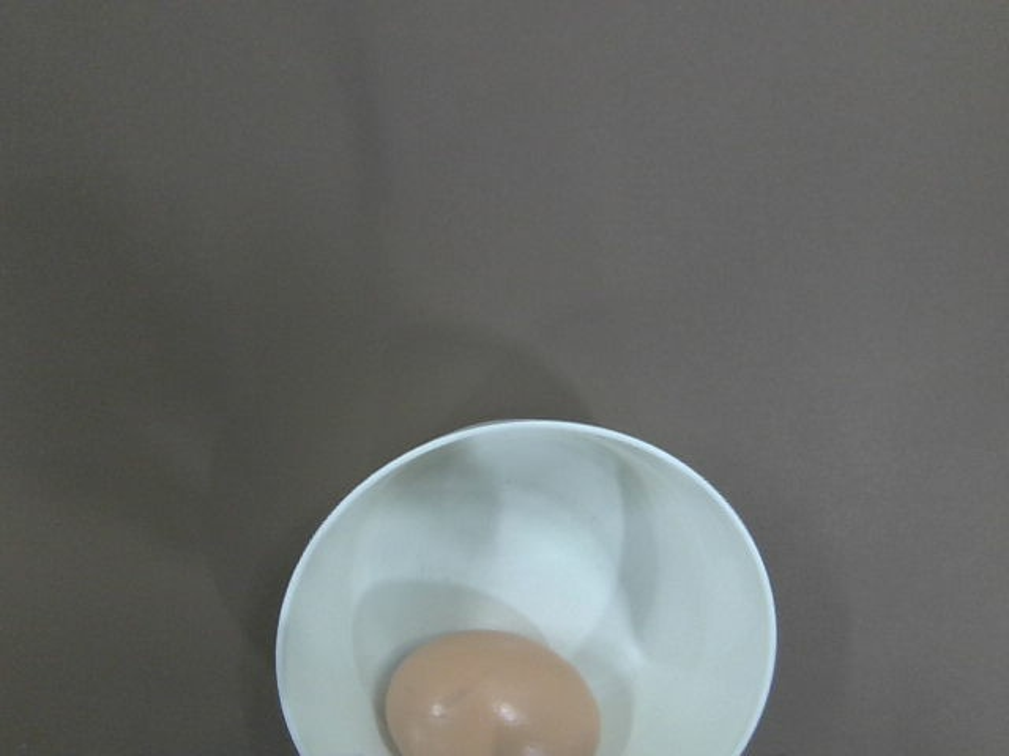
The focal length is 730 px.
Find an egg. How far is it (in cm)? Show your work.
Location: (478, 692)
Endpoints: (387, 693), (590, 693)
Span in the image = 590 - 387 = 203 px
Actual span ≈ 5.5 cm
Distance = focal length × actual span / span in the image = 730 × 5.5 / 203 = 19.8 cm
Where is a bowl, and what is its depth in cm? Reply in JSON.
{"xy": [569, 536], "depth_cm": 21.6}
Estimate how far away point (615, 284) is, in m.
0.205
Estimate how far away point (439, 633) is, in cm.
21.5
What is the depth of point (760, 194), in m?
0.203
